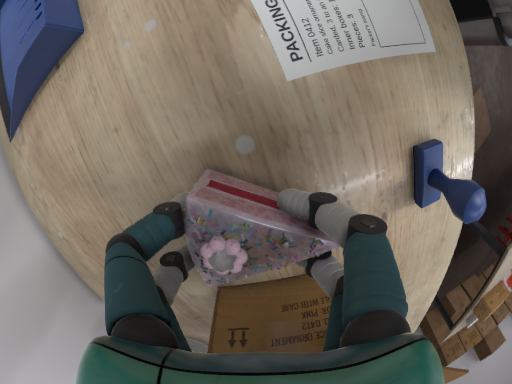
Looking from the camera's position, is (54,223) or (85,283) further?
(85,283)

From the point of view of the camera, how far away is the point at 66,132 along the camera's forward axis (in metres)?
0.13

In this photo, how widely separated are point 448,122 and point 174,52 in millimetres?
246

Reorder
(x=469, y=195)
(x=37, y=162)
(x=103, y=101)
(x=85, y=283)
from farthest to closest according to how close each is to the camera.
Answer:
(x=85, y=283) > (x=37, y=162) > (x=103, y=101) > (x=469, y=195)

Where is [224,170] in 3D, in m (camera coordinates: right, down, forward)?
(-0.024, -0.016, 0.153)

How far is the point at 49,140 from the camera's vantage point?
0.443ft

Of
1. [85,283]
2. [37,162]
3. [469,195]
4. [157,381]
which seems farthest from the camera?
[85,283]

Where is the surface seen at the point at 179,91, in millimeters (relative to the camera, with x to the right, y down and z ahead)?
(-54, -71, 126)

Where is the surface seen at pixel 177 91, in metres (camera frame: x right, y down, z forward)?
(-0.056, -0.072, 0.126)

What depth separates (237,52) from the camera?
0.12 metres

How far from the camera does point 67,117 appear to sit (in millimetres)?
127

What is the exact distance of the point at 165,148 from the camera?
0.14m

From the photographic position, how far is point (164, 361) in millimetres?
26

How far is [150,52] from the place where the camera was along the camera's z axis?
0.11 metres

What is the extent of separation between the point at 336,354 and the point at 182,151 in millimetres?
151

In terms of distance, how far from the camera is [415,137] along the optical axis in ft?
0.45

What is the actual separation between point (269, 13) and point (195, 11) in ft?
0.17

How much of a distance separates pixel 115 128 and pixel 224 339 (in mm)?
209

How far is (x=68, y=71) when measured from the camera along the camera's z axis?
0.11m

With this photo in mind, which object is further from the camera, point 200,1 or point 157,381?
point 200,1

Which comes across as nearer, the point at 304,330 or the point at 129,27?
the point at 129,27

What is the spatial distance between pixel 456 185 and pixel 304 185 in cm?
12.5

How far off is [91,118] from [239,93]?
0.437 feet
